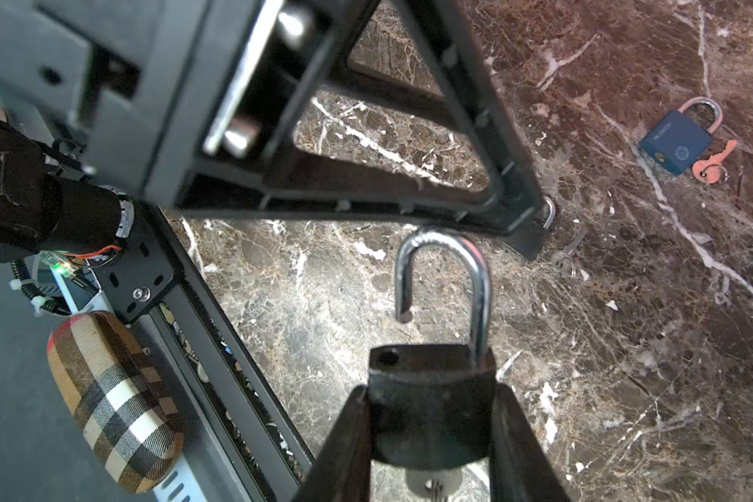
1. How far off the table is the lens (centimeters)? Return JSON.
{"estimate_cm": 29.4}
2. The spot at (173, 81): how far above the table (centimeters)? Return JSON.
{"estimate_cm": 25.2}
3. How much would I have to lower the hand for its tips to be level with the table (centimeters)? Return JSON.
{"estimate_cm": 19.3}
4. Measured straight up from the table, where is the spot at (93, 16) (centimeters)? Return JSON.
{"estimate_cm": 25.8}
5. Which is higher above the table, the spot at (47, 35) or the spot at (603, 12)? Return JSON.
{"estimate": "spot at (47, 35)"}
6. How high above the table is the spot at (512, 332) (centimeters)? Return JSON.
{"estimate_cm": 0.0}
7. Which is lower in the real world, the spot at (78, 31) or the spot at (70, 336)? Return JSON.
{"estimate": "spot at (70, 336)"}
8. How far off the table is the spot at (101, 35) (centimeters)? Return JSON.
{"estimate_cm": 25.6}
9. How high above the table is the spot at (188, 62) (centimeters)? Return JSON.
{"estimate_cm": 25.3}
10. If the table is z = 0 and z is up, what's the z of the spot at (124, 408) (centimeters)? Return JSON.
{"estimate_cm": 4.2}
